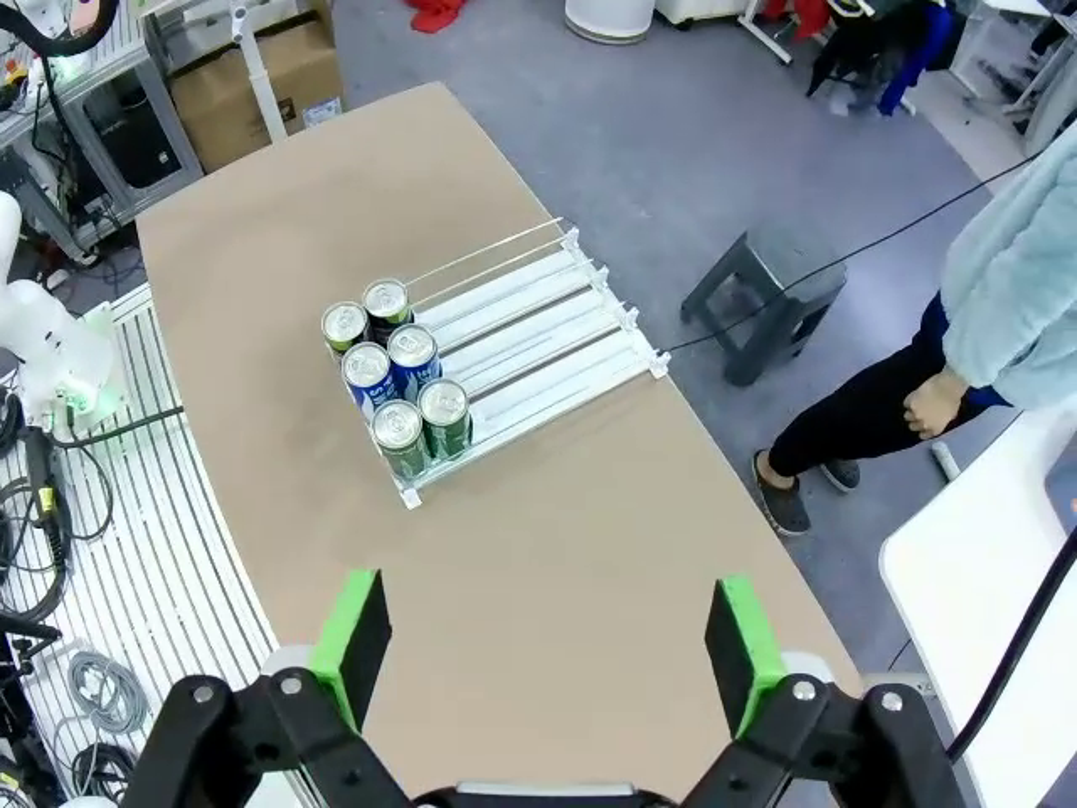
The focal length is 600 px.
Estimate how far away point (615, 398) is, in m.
0.776
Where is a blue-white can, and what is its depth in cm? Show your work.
Location: (413, 349)
Endpoints: (394, 367), (438, 356)
Size in the image = √((438 − 394)² + (367 − 356)²) = 45 px
Physical size ≈ 4.8 cm
Distance = focal length × physical size / size in the image = 600 × 4.8 / 45 = 64.0 cm
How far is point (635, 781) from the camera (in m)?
0.607
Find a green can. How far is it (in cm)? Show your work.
Location: (443, 399)
Endpoints: (424, 423), (468, 413)
Size in the image = √((468 − 424)² + (423 − 413)²) = 45 px
Physical size ≈ 4.6 cm
Distance = focal length × physical size / size in the image = 600 × 4.6 / 45 = 61.3 cm
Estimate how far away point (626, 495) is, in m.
0.731
